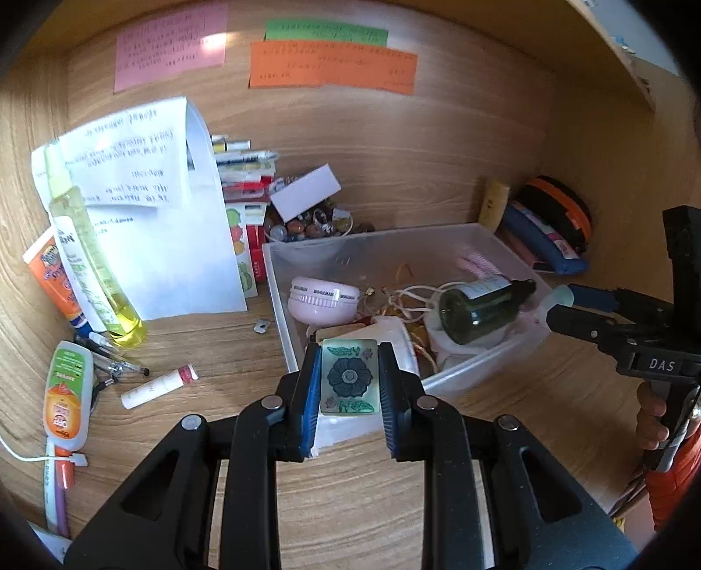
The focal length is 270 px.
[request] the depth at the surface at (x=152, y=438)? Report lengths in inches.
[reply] ~6 inches
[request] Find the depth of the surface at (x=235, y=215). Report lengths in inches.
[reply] ~9 inches
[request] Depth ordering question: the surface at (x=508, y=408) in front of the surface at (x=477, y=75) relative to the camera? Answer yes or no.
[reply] yes
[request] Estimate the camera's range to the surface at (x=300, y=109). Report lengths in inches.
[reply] ~11 inches
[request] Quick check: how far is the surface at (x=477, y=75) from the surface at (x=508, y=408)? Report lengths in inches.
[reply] ~17 inches
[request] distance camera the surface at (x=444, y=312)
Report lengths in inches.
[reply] ~7 inches
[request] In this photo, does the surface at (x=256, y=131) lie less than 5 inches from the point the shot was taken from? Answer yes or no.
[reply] no
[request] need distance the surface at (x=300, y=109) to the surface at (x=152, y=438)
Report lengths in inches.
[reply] ~15 inches
